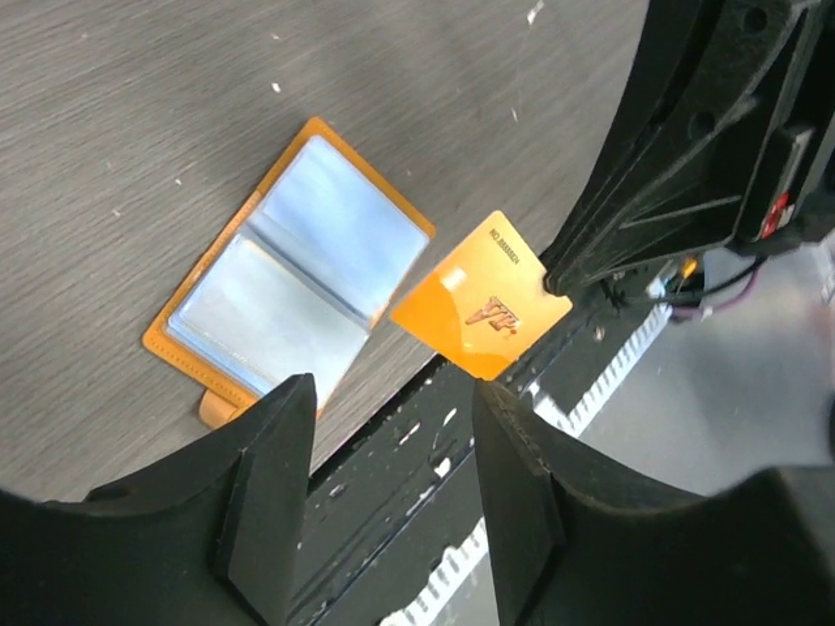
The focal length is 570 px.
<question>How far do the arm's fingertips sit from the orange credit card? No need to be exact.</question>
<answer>The orange credit card is 84 mm away.</answer>
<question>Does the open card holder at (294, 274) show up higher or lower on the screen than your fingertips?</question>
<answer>In the picture, the open card holder at (294, 274) appears higher than the fingertips.</answer>
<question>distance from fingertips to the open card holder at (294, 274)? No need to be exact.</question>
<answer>The open card holder is 177 mm away.</answer>
